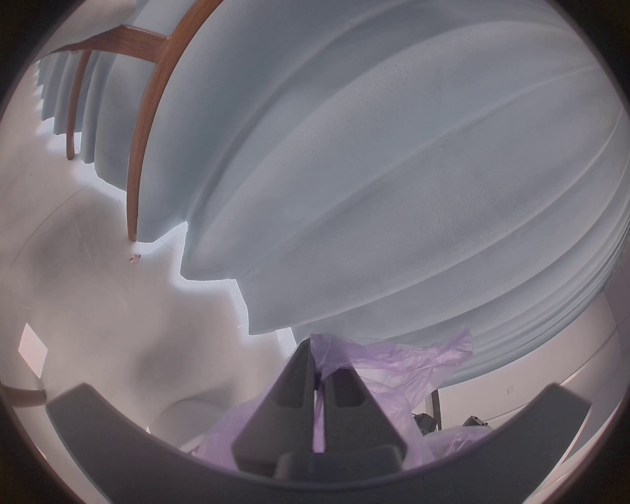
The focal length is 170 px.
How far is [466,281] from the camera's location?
9.35 inches

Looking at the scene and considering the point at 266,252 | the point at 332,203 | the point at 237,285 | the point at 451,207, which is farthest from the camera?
the point at 237,285

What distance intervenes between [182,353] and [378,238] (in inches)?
17.12

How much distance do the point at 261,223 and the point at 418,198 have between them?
21.3 cm

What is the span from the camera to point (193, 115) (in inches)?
5.72

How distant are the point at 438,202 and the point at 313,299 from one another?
0.225 m

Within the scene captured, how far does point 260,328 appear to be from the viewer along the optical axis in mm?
367

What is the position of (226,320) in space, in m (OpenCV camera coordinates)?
(-0.230, 0.176, 0.391)

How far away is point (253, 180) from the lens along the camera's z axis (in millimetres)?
160

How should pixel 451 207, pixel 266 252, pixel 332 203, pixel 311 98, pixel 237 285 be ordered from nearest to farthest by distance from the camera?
pixel 311 98 < pixel 451 207 < pixel 332 203 < pixel 266 252 < pixel 237 285

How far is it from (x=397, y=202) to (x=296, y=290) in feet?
0.691

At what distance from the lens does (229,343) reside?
0.369 m

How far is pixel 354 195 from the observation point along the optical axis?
0.729ft

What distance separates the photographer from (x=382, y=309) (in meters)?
0.325

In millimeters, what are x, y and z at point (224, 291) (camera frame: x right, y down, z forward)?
(-245, 105, 420)

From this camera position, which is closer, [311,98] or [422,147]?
[311,98]

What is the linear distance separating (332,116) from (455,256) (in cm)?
19.3

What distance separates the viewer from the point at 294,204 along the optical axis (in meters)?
0.222

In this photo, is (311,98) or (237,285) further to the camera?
(237,285)

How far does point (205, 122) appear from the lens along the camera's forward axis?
0.166m

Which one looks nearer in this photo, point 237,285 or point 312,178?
point 312,178

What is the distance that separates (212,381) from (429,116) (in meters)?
0.586

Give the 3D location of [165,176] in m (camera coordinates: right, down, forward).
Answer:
(-0.235, -0.119, 0.199)
